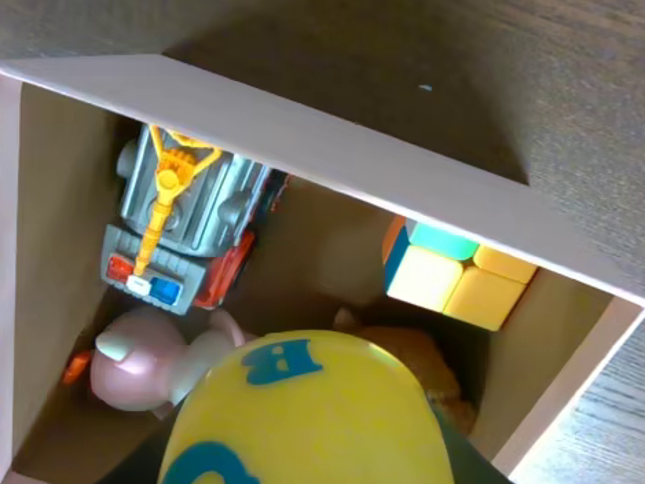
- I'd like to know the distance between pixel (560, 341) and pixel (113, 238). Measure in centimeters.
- Roughly 16.0 centimeters
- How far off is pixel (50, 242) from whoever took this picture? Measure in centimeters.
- Roughly 16.5 centimeters
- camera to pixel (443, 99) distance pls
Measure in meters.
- Roughly 0.202 meters
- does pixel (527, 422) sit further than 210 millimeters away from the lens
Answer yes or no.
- No
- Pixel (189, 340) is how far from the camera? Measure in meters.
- Roughly 0.251 meters
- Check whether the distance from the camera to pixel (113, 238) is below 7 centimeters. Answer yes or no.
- No
